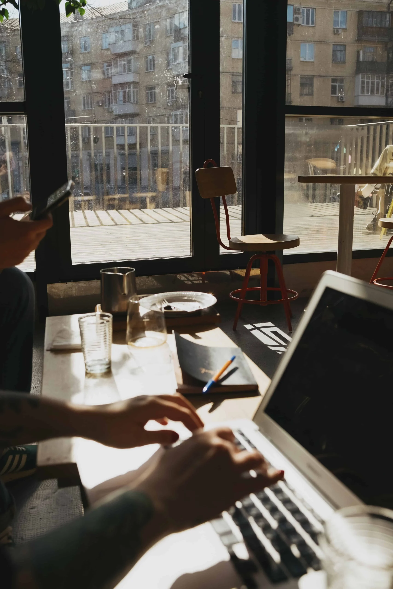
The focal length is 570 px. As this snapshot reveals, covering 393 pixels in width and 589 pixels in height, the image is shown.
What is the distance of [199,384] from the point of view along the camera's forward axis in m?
1.07

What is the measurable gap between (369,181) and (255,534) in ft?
8.39

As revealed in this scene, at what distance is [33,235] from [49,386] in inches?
12.2

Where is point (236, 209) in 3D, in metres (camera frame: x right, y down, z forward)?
(0.27, -0.59, 3.94)

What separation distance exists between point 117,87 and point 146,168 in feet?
1.73

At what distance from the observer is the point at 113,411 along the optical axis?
796mm

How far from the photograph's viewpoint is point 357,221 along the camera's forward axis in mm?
4305

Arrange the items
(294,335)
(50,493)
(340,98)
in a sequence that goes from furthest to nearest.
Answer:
(340,98), (50,493), (294,335)

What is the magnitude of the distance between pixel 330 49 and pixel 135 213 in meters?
1.76

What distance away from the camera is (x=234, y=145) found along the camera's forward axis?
383 cm

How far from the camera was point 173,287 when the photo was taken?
151 inches

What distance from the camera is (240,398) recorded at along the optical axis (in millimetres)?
1037

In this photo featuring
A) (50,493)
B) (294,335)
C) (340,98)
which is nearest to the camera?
(294,335)

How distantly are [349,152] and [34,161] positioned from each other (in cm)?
221

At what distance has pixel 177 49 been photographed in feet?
11.8

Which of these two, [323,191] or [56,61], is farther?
[323,191]

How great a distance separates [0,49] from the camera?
128 inches

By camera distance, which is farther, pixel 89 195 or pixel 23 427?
pixel 89 195

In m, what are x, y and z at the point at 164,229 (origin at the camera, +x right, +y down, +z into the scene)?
(-0.22, -0.44, 3.82)

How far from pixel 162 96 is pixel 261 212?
1.01m

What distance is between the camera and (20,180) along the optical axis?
136 inches

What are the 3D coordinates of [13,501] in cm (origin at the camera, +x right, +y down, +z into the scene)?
(-39, 44, 120)
